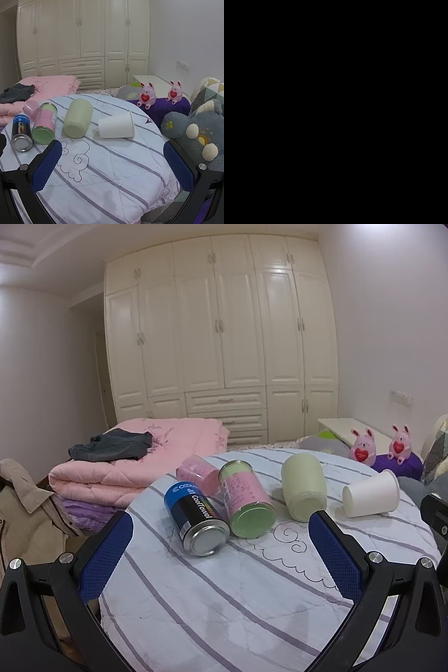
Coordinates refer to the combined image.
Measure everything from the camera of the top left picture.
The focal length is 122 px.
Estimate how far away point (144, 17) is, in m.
1.612
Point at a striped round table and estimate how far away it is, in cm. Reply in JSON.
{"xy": [110, 169], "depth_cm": 23.2}
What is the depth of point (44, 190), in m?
0.172
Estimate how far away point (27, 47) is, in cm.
156.0
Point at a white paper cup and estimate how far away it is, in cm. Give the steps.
Location: (116, 125)
Opposite edges: (98, 126), (134, 123)
Apparent size = sqrt((134 - 98)^2 + (126 - 123)^2) = 36 px
Physical size ≈ 8.7 cm
Depth = focal length * physical size / apparent size = 122 * 8.7 / 36 = 29.5 cm
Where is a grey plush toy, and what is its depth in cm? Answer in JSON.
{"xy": [210, 129], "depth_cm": 47.7}
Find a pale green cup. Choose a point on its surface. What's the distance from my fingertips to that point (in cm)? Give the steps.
Where the fingertips would meet: pixel (112, 140), depth ≈ 12.9 cm
Pale green cup: pixel (78, 118), depth ≈ 30.8 cm
Ahead = object depth - fingertip depth = 30.8 - 12.9 = 17.9 cm
Right of the fingertips ≈ -8.9 cm
Down from the fingertips ≈ -0.7 cm
Distance = sqrt(ahead^2 + right^2 + down^2) = sqrt(17.9^2 + (-8.9)^2 + (-0.7)^2) = 20.0 cm
